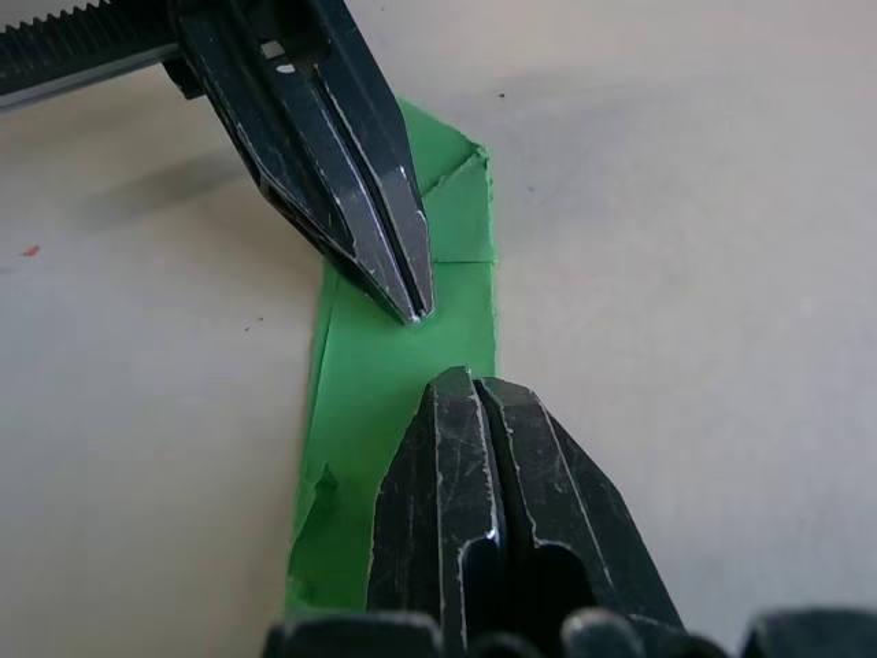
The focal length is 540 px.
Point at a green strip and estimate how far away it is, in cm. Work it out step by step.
Position in the image: (362, 372)
Opposite edges: (312, 351), (494, 370)
Size in the image = sqrt((494 - 312)**2 + (370 - 351)**2) = 183 px
Physical size ~ 3.9 cm
Depth = focal length * physical size / size in the image = 540 * 3.9 / 183 = 11.5 cm
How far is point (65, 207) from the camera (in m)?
0.137
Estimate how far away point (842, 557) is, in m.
0.088
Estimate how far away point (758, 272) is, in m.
0.117
